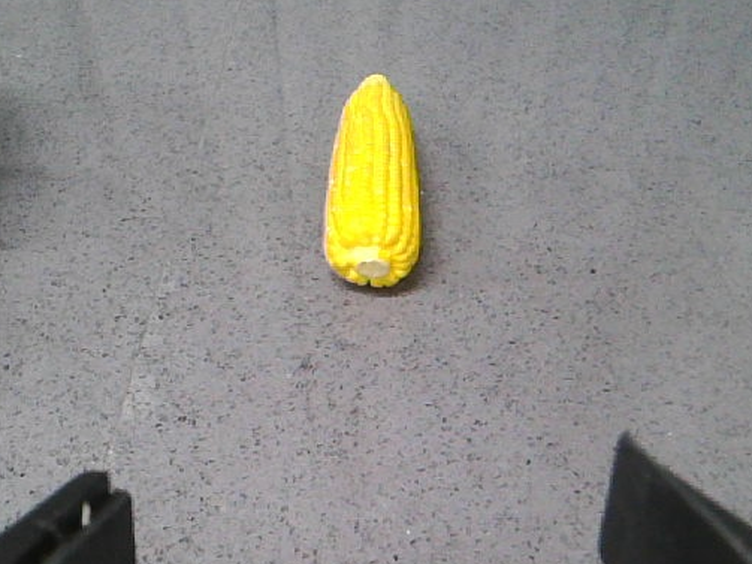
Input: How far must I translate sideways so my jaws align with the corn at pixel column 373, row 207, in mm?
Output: Something like 7 mm to the right.
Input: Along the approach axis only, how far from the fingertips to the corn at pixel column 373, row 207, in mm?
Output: Still 275 mm.
